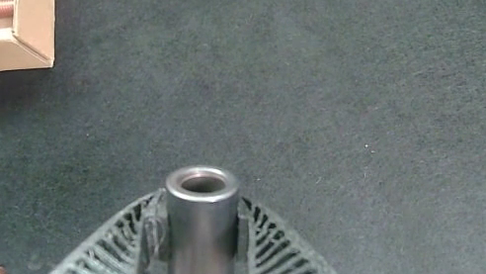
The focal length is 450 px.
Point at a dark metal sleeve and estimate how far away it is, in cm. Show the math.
Position in the image: (201, 250)
Endpoints: (167, 239), (237, 239)
Size in the image = 237 - 167 = 70 px
Physical size ≈ 1.9 cm
Distance from the camera = focal length × physical size / size in the image = 450 × 1.9 / 70 = 12.2 cm
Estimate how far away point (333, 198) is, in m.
0.227
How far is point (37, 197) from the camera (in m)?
0.249
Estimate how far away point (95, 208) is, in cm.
24.4
